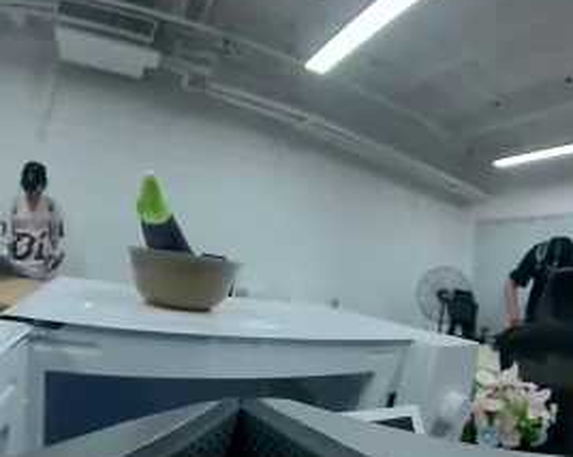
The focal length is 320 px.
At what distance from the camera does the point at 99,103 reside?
3.06 m

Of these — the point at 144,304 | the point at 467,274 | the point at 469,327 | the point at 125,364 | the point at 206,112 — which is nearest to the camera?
the point at 125,364

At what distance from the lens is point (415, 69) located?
3884mm

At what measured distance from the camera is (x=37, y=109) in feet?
8.93

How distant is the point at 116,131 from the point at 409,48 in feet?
11.36

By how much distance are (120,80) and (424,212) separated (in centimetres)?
481.6

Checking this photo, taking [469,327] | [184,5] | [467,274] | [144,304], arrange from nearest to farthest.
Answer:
[144,304]
[184,5]
[469,327]
[467,274]

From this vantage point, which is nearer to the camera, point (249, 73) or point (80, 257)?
point (80, 257)

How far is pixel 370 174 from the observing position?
4766 mm

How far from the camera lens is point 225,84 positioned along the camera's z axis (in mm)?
3153

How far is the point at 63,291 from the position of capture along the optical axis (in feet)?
0.89

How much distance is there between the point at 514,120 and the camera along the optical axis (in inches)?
171.67

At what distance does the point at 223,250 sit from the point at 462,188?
407.9cm

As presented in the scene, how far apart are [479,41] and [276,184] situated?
290.6 cm

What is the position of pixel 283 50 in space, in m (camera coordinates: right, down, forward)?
(0.012, -2.194, 3.741)

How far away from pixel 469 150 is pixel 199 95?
3.82 m

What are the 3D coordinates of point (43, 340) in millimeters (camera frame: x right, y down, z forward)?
(-149, 70, 159)

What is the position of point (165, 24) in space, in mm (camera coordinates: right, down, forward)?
(-1134, -2072, 2798)

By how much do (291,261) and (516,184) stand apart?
13.668 ft

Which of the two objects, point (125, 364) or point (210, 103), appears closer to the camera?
point (125, 364)

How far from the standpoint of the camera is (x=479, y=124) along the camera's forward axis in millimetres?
4885

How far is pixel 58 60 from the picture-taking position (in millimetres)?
2832
